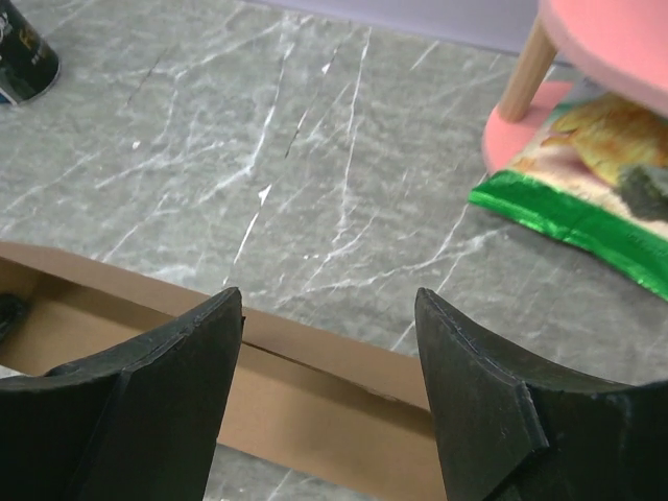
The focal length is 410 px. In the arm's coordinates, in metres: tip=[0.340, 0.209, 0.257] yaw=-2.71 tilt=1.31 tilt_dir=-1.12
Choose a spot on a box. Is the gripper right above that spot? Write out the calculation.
Box: at (328, 406)
Where the gripper would land: (355, 383)
Offset right in the image ≈ -0.005 m
Offset up in the image ≈ -0.032 m
Image right, in the arm's axes = (cos(yaw), sin(yaw)) = (cos(-2.71), sin(-2.71)) = (-0.908, -0.418)
Image up, in the arm's axes = (-sin(yaw), cos(yaw)) = (0.418, -0.908)
Move = offset right × image right + offset up × image up = -0.005 × (-0.908, -0.418) + (-0.032) × (0.418, -0.908) = (-0.009, 0.031) m
Goal = tip + move = (0.340, 0.209) + (-0.009, 0.031) = (0.331, 0.240) m
Length of the move = √((-0.009)² + 0.031²) = 0.032 m
Lined up (within 0.02 m)? 0.032 ≥ 0.02, so no
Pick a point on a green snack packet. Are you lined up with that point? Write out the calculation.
Green snack packet: at (586, 185)
Where the gripper would land: (355, 383)
Offset right in the image ≈ 0.196 m
Offset up in the image ≈ 0.145 m
Image right, in the arm's axes = (cos(yaw), sin(yaw)) = (cos(-2.71), sin(-2.71)) = (-0.908, -0.418)
Image up, in the arm's axes = (-sin(yaw), cos(yaw)) = (0.418, -0.908)
Move = offset right × image right + offset up × image up = 0.196 × (-0.908, -0.418) + 0.145 × (0.418, -0.908) = (-0.117, -0.214) m
Goal = tip + move = (0.340, 0.209) + (-0.117, -0.214) = (0.223, -0.005) m
Length of the move = √((-0.117)² + (-0.214)²) = 0.244 m
Lined up (within 0.02 m)? 0.244 ≥ 0.02, so no
